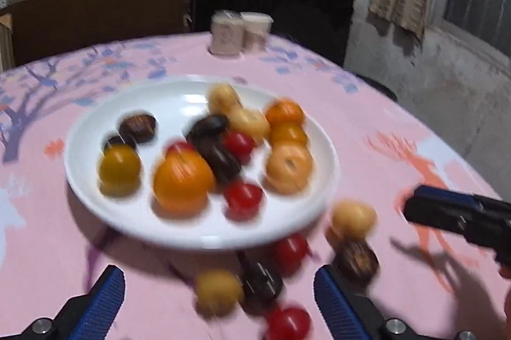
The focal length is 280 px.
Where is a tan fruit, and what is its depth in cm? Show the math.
Pixel: (218, 291)
Opposite edges: (195, 296), (243, 290)
Size in the image = √((243 − 195)² + (296 − 290)²) = 48 px
Physical size ≈ 2.9 cm
Depth = focal length × physical size ÷ size in the image = 280 × 2.9 ÷ 48 = 16.9 cm
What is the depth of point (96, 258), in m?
0.193
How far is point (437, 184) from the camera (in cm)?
29.0
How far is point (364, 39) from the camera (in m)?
1.382
